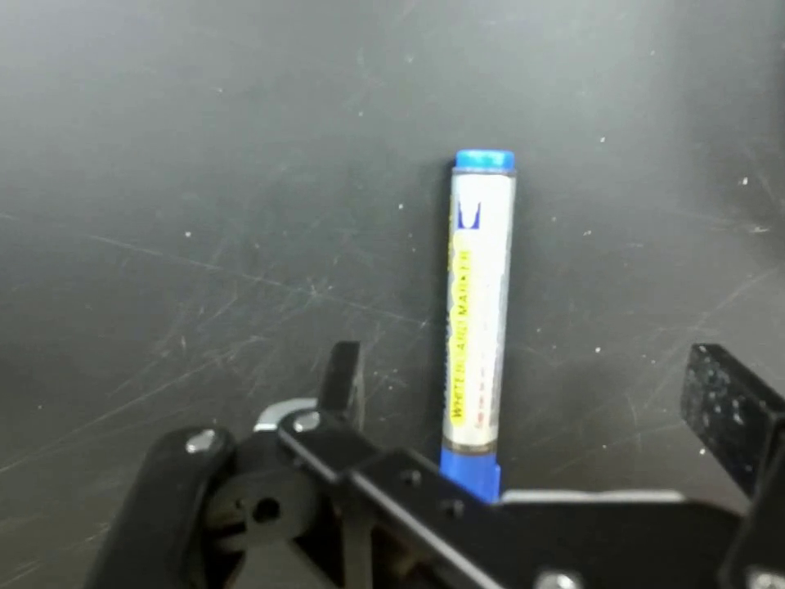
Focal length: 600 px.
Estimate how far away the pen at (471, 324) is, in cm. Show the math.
Real size ≈ 1.8 cm
Edge pixels: (447, 323), (506, 326)
Apparent size = sqrt((506 - 447)^2 + (326 - 323)^2) = 59 px
Distance from the camera = focal length * real size / apparent size = 600 * 1.8 / 59 = 18.3 cm
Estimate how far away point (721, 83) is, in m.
0.187
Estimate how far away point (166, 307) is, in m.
0.185
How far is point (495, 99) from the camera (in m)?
0.181
